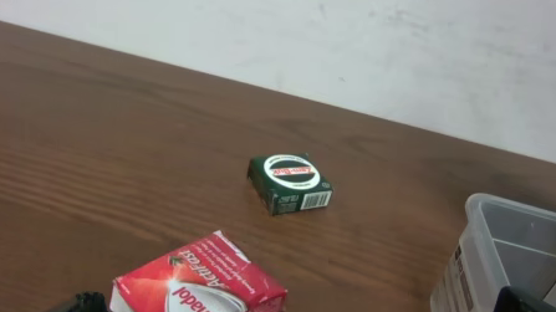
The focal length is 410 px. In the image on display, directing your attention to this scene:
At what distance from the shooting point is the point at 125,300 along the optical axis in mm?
238

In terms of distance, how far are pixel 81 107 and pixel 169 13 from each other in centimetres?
20.1

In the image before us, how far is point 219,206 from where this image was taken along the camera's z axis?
14.58 inches

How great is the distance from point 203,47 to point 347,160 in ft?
0.920

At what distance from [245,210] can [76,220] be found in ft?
0.459

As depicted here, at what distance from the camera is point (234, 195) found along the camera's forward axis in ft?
1.275

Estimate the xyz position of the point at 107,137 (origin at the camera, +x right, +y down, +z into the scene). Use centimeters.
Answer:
(-17.9, -1.9, 43.0)

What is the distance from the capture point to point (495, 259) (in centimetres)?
22.1

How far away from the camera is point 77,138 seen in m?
0.417

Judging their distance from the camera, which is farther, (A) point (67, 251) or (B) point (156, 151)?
(B) point (156, 151)

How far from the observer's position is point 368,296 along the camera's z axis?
12.40 inches

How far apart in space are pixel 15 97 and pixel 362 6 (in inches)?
17.13

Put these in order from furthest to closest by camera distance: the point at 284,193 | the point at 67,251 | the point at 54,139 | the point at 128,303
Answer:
1. the point at 54,139
2. the point at 284,193
3. the point at 67,251
4. the point at 128,303

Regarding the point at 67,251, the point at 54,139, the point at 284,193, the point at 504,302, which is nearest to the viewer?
the point at 504,302

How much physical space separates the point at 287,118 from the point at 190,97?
132 millimetres

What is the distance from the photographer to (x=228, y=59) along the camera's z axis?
0.607 metres

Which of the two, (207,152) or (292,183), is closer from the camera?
(292,183)

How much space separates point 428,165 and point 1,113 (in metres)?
0.495

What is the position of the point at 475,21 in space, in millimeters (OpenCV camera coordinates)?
(262, -178, 528)

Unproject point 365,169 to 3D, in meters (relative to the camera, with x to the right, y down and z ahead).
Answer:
(0.104, 0.017, 0.478)

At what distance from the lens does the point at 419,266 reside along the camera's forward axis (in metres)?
0.356

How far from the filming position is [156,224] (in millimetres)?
336

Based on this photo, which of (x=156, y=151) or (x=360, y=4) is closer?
(x=156, y=151)
